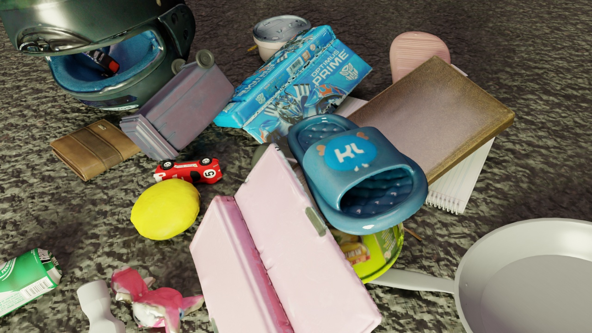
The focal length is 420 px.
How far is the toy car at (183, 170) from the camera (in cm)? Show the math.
Edge pixels: (154, 172), (222, 175)
True size ~ 9.7 cm
Size in the image = sqrt((222 - 154)**2 + (175 - 172)**2) = 68 px
Depth = focal length * true size / size in the image = 420 * 9.7 / 68 = 59.9 cm
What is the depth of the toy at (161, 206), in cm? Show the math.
Edge pixels: (131, 209), (199, 209)
True size ~ 9.0 cm
Size in the image = 199 - 131 = 68 px
Depth = focal length * true size / size in the image = 420 * 9.0 / 68 = 55.6 cm
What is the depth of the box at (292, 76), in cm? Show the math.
Edge pixels: (218, 126), (331, 27)
True size ~ 24.6 cm
Size in the image = sqrt((331 - 218)**2 + (126 - 27)**2) = 150 px
Depth = focal length * true size / size in the image = 420 * 24.6 / 150 = 68.9 cm
